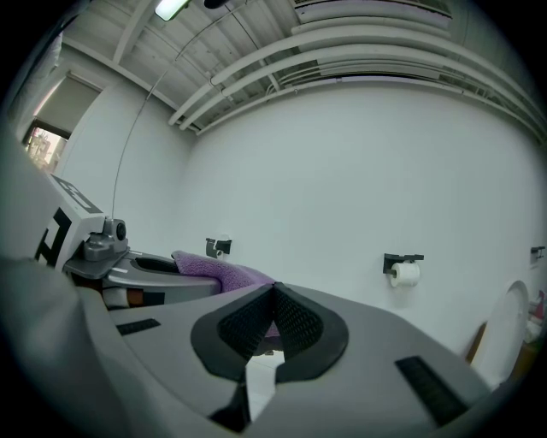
How far is the surface at [226, 140] from me, looking through this camera? -> 1.202m.
Estimate how far from the lens the surface at [323, 173] is. -> 0.671m.
Distance to the surface at [229, 233] exceeds distance to the surface at [254, 300] by how much? -> 0.831m.
Work out how far the surface at [254, 300] is from the surface at [229, 233]. -> 0.887m.
